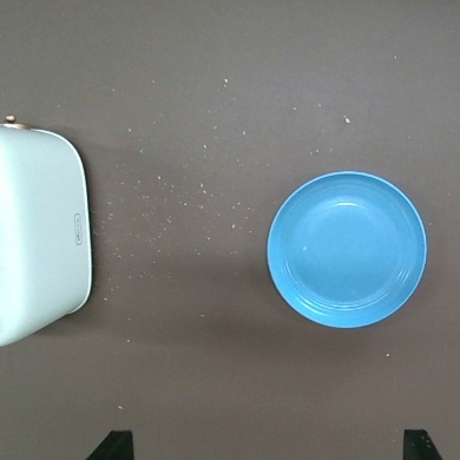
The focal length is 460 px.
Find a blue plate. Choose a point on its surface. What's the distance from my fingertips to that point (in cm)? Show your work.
Where the fingertips would meet: pixel (270, 439), depth ~ 16.4 cm
Blue plate: pixel (348, 235), depth ~ 58.3 cm
Forward = object depth - fingertip depth = 58.3 - 16.4 = 41.9 cm
Right of the fingertips ~ 7.3 cm
Down from the fingertips ~ -10.3 cm
Distance = sqrt(forward**2 + right**2 + down**2) = sqrt(41.9**2 + 7.3**2 + (-10.3)**2) = 43.8 cm
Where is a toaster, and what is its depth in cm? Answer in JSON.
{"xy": [18, 170], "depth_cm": 43.5}
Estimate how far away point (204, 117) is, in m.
0.561
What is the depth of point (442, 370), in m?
0.627
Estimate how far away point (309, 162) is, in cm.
57.1
